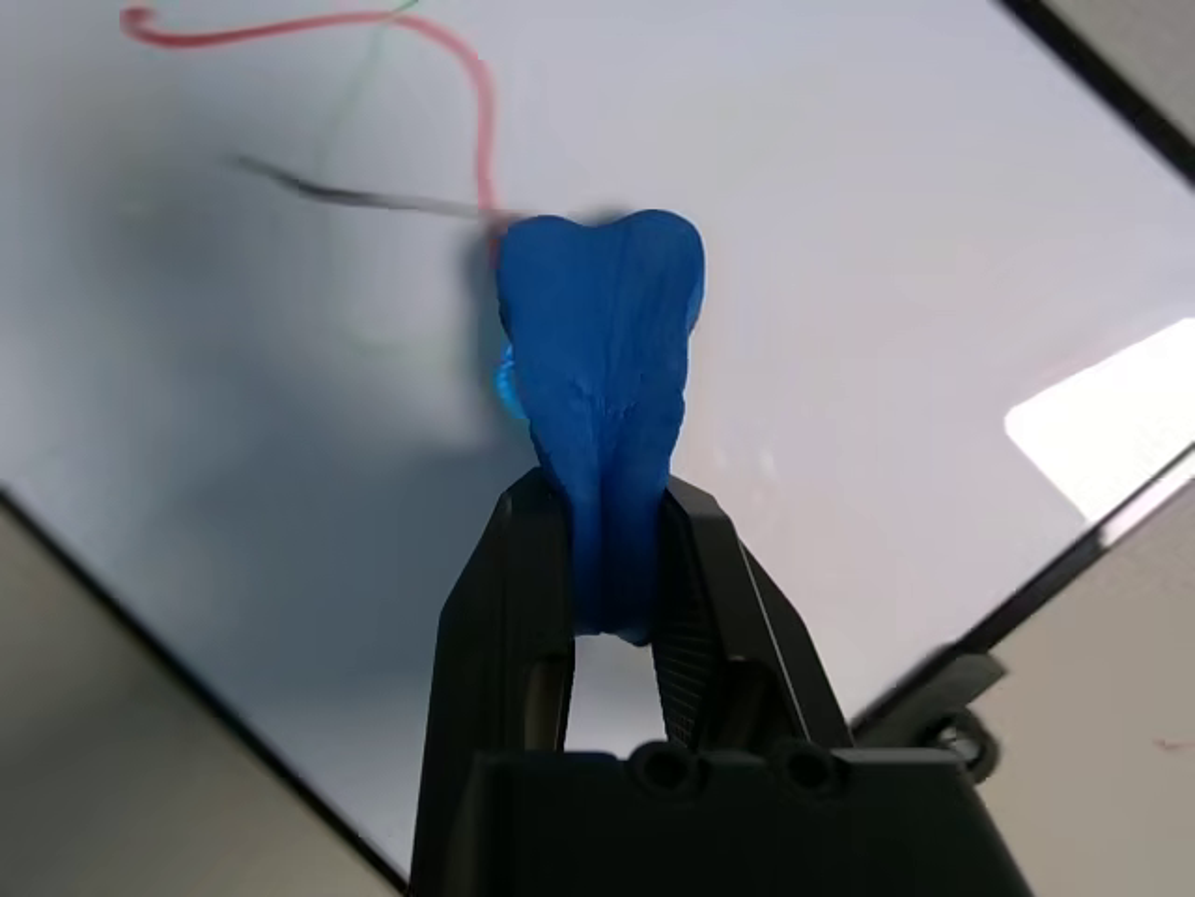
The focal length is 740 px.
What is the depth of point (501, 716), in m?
0.075
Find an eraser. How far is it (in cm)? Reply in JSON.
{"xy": [602, 354], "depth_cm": 11.7}
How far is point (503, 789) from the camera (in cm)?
6.0
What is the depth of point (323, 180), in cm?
15.7
